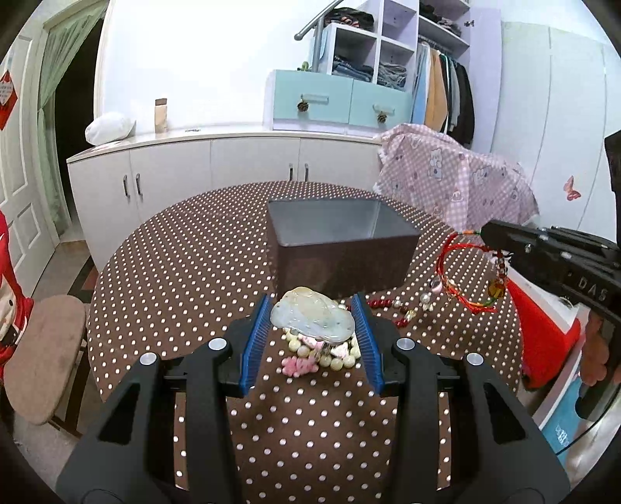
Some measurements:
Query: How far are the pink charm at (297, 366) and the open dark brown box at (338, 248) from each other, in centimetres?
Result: Around 9.9 centimetres
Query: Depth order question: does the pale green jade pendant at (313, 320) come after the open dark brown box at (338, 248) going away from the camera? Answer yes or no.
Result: No
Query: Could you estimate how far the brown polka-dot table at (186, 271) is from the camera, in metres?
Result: Around 0.238 metres
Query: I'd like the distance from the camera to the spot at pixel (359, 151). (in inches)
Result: Around 41.0 inches
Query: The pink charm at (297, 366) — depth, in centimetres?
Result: Around 15.3 centimetres
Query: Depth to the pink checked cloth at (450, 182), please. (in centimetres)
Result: Around 77.2 centimetres
